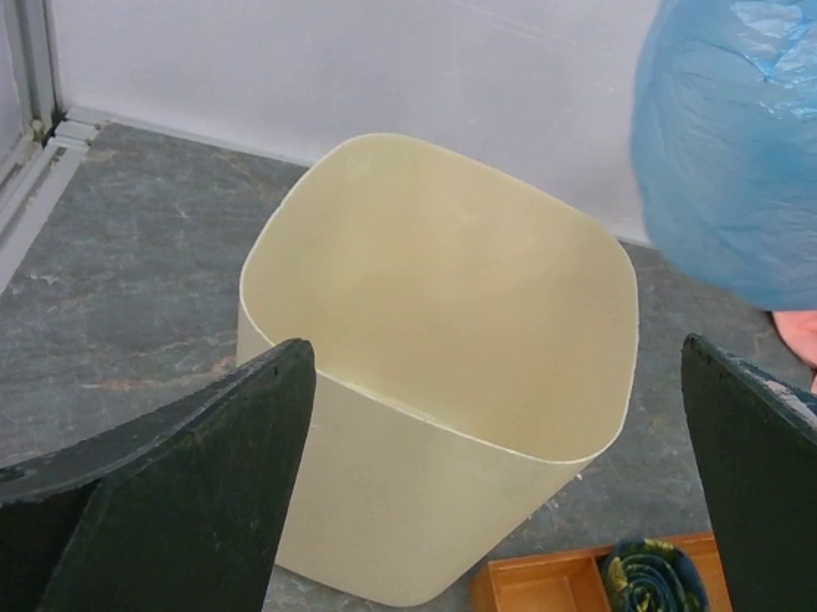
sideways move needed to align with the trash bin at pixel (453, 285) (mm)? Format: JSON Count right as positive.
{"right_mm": -35}
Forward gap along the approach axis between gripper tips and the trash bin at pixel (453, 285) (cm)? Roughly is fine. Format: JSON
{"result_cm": 22}
